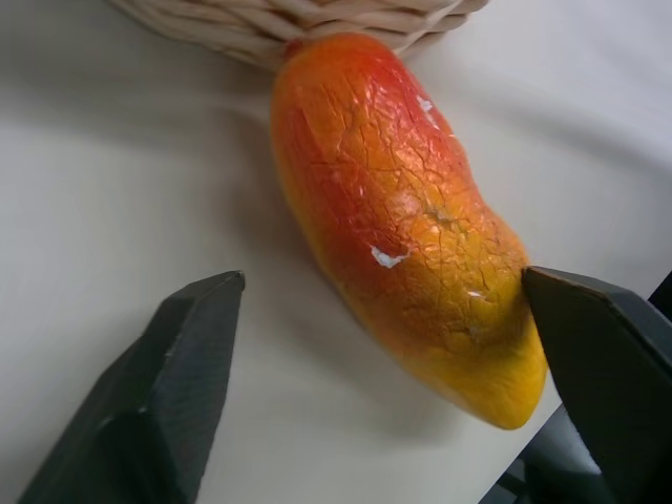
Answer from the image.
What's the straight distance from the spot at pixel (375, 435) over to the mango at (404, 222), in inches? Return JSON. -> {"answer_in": 2.9}
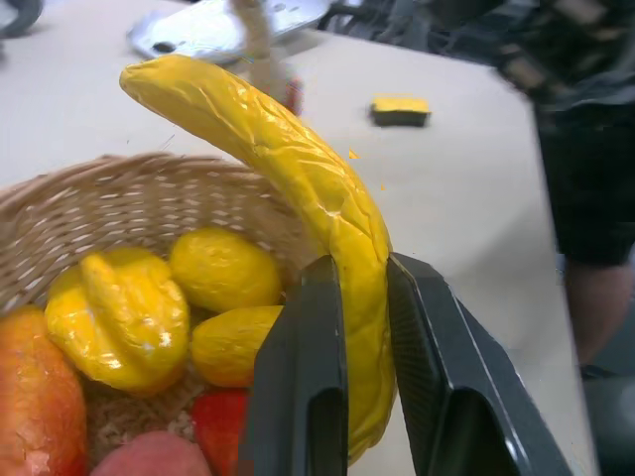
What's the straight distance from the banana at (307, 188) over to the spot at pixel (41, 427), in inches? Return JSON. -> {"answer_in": 6.1}
